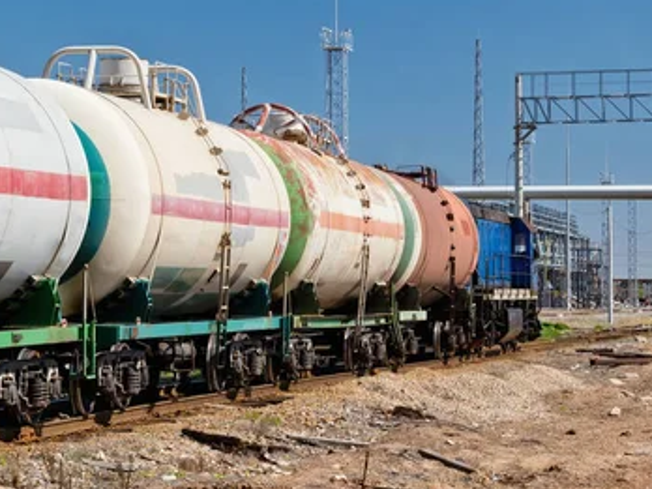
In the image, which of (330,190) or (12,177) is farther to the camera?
(330,190)

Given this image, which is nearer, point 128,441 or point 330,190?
point 128,441

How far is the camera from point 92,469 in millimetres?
12628

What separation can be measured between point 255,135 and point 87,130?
17.1 feet

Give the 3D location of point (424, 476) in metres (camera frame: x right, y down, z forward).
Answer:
(0.97, 2.29, 13.72)

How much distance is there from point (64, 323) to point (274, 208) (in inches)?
190

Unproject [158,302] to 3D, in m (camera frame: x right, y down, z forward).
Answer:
(-2.07, 0.72, 17.30)

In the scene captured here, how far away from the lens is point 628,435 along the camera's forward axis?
57.8 feet

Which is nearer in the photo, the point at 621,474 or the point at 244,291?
the point at 621,474

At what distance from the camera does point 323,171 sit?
21858mm

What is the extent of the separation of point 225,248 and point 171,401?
2.22m

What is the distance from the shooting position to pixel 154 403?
17.8 m

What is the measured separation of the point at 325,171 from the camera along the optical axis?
72.1 feet

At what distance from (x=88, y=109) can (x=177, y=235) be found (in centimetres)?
181

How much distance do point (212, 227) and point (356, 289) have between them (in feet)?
23.1

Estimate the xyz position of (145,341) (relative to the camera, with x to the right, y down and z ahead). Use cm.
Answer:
(-225, 121, 1745)

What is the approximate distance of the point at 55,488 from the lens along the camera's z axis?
11695 mm

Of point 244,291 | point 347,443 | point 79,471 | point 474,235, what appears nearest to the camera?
point 79,471

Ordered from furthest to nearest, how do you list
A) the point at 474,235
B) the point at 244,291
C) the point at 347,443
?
the point at 474,235 > the point at 244,291 > the point at 347,443

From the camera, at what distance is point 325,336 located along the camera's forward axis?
80.0ft

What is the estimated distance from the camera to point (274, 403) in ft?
60.1

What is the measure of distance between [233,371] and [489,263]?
1535cm

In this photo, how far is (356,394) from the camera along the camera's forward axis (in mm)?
20112
